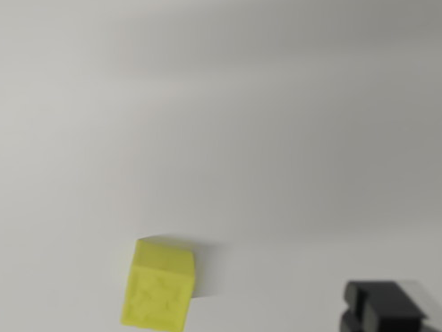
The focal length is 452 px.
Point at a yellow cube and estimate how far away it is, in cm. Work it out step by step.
Pixel: (160, 287)
Edges: (152, 328), (168, 245)
Size in pixels = √((168 - 152)² + (328 - 245)²) = 85 px
Actual size ≈ 7.4 cm
Distance = focal length × actual size / size in pixels = 452 × 7.4 / 85 = 39.4 cm
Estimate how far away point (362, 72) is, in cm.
38.2
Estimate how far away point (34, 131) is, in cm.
39.7
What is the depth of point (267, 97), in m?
0.388
